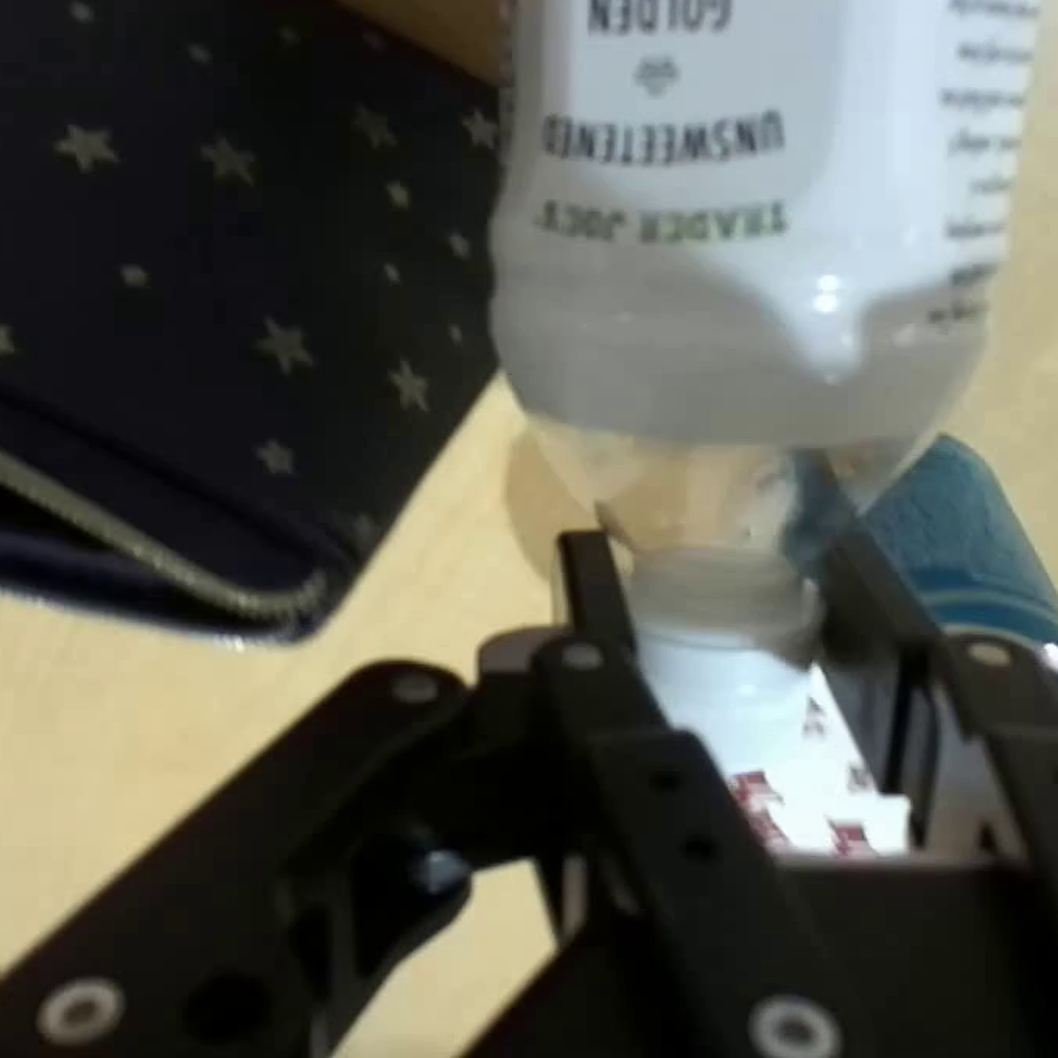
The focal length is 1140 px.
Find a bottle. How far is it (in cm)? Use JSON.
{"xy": [764, 87], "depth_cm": 11.7}
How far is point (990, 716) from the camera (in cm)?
11.8
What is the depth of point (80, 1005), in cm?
7.9
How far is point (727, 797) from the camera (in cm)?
9.6
